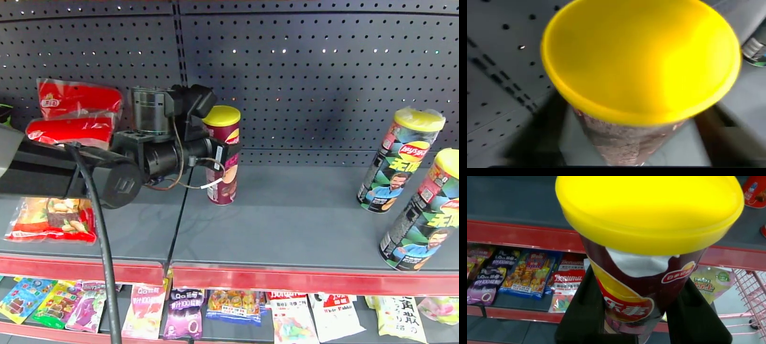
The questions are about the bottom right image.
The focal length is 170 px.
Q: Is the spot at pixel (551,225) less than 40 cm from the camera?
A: Yes.
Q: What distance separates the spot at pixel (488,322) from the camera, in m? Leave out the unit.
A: 0.968
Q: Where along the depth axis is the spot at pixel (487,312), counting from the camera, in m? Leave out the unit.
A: 0.644
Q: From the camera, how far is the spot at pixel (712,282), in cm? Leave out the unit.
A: 57.1
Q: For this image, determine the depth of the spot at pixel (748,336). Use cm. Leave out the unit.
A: 108.6
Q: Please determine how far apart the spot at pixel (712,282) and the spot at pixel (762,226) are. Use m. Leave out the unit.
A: 0.272
